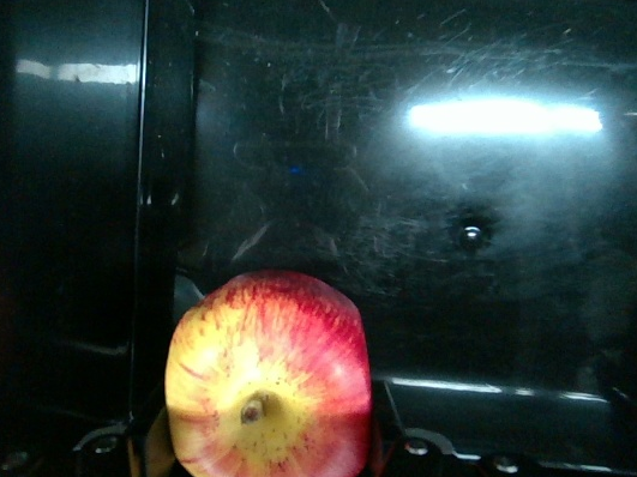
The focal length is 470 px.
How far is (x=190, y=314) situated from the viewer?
0.14 metres

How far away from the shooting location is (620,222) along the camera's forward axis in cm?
20.9

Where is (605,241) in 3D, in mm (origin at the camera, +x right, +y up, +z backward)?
(128, -1, -210)

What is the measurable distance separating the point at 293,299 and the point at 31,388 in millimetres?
83

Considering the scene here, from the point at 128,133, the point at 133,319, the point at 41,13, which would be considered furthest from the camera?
the point at 133,319

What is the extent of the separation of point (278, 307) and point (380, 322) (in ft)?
0.29

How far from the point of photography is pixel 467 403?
0.22m

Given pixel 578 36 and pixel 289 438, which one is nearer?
pixel 289 438

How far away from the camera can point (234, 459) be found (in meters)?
0.13

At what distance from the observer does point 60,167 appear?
0.454ft

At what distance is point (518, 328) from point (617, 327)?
1.78 inches

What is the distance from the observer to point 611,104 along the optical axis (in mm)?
200

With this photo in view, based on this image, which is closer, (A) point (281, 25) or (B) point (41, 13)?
(B) point (41, 13)

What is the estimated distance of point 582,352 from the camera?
21.9 centimetres

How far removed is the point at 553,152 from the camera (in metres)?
0.20

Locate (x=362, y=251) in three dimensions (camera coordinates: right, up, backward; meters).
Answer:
(0.020, -0.006, -0.209)

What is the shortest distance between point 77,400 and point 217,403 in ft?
0.22

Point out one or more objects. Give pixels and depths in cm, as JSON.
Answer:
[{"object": "apple", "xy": [268, 388], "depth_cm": 13.1}]
